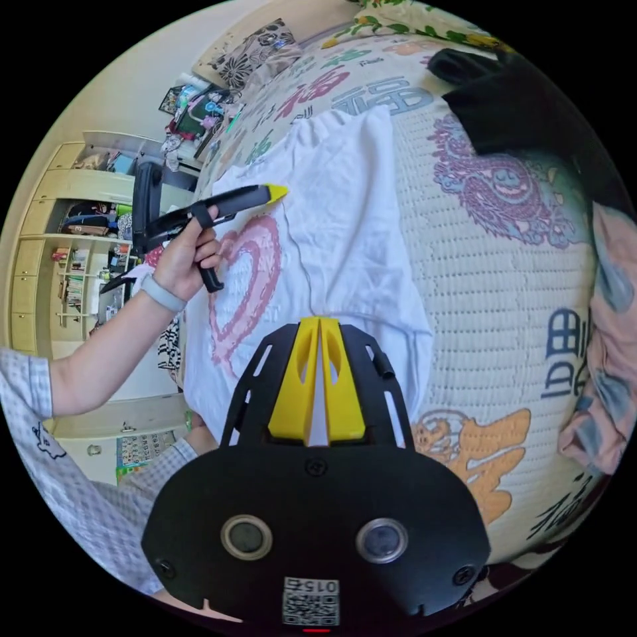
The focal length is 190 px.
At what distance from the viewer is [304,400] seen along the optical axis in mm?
71

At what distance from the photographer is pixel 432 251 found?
0.422ft

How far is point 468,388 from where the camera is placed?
0.109m

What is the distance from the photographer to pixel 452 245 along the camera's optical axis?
0.386ft

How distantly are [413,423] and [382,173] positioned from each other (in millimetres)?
238

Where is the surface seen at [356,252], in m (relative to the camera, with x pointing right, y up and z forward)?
(0.039, 0.070, 0.171)

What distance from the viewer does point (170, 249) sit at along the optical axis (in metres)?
0.189

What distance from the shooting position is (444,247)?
0.400ft

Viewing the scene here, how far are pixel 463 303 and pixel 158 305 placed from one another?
34.0 cm

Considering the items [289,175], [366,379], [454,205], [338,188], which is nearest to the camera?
[366,379]

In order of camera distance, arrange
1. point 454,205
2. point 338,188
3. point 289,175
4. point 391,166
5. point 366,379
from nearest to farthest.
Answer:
point 366,379, point 454,205, point 391,166, point 338,188, point 289,175

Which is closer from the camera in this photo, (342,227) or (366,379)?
(366,379)

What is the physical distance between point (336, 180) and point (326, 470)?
0.835 feet

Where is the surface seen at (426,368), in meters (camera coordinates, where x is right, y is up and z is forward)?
(0.086, -0.034, 0.130)

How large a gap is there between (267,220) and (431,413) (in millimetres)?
318

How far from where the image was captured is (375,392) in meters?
0.072

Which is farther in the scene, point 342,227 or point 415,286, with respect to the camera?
point 342,227

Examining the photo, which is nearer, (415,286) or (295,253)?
(415,286)

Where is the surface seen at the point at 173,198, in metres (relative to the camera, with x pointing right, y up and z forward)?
(-1.927, 1.708, 1.740)

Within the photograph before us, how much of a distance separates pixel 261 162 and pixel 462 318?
1.449 ft

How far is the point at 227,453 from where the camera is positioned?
0.151 ft

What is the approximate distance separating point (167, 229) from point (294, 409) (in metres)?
0.257

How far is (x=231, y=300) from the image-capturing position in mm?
314
